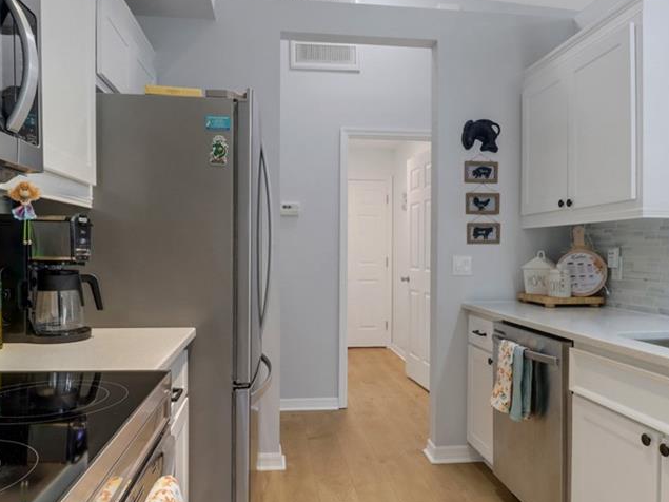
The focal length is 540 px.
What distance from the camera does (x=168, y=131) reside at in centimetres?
201

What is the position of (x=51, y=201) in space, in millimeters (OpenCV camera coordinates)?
(-1004, -171, 1940)

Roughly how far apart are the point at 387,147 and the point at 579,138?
3.97 meters

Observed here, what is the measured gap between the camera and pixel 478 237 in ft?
10.0

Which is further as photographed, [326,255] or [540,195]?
[326,255]

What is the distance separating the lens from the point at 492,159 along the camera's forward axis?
122 inches

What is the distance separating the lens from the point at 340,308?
4178 millimetres

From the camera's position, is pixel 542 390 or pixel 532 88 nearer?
pixel 542 390

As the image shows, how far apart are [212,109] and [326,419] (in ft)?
8.41

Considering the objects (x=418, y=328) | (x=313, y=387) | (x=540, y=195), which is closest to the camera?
(x=540, y=195)

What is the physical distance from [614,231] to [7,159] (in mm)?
2762

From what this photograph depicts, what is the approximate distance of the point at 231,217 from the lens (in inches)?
78.3

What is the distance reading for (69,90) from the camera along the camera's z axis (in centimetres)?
166

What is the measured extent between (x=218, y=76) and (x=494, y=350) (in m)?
2.00

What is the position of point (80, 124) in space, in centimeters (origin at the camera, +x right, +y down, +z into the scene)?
(-82, -40, 177)

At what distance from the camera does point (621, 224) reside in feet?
9.04

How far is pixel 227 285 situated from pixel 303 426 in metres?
2.03

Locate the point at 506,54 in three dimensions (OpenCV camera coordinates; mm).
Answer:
(996, -1133, 3138)

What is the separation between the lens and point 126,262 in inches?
77.4

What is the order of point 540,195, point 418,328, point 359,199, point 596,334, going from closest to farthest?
point 596,334, point 540,195, point 418,328, point 359,199

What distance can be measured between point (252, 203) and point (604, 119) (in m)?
1.58

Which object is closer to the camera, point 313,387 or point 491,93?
point 491,93

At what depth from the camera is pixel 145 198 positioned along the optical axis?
1985 mm
